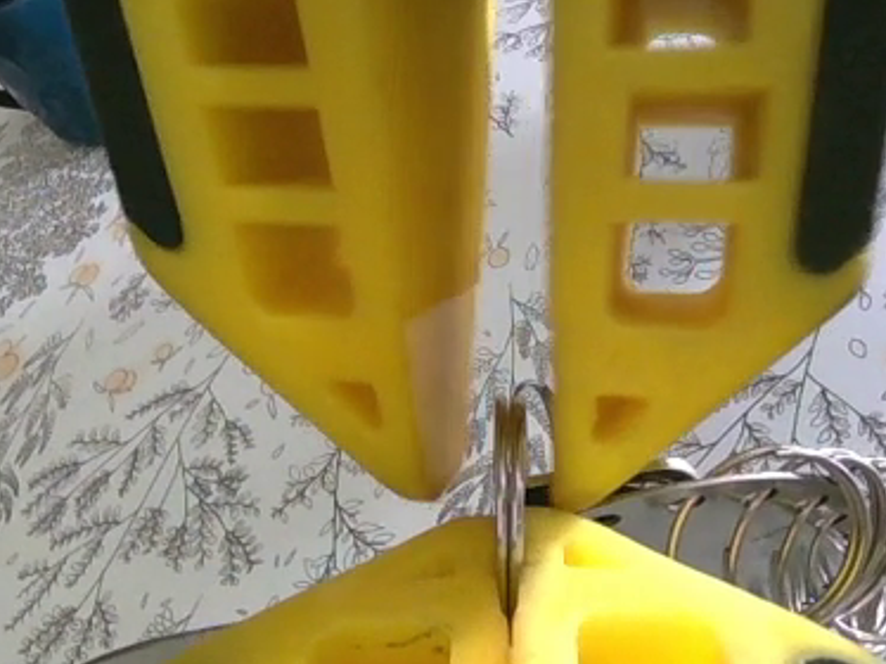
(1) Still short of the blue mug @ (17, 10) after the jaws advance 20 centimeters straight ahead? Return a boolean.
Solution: True
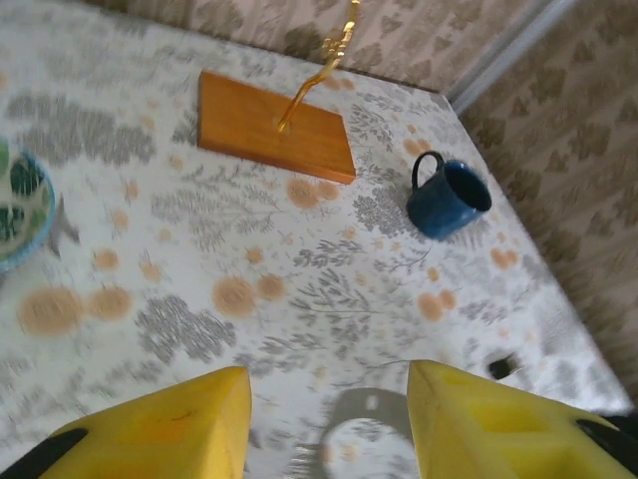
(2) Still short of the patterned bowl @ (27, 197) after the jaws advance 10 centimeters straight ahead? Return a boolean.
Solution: True
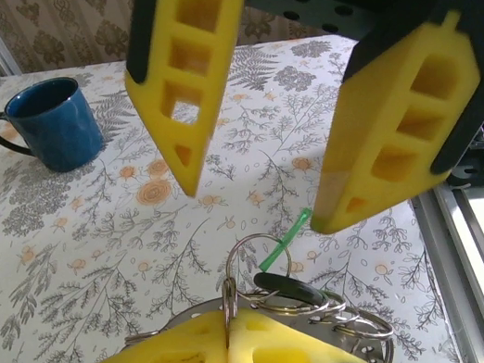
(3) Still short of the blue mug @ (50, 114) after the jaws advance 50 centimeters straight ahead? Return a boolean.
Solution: False
